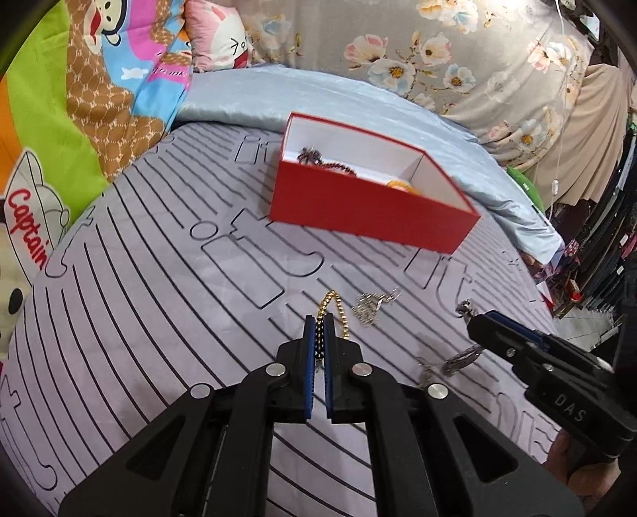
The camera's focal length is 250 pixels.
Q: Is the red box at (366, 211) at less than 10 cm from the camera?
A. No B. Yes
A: A.
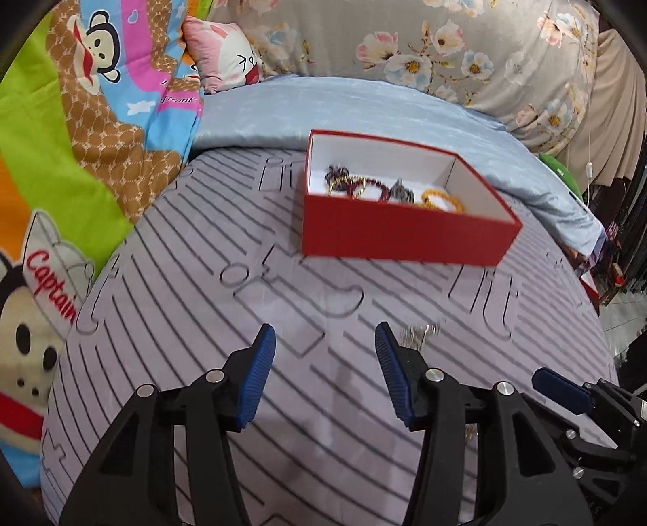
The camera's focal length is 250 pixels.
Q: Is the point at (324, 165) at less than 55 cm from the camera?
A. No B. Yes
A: B.
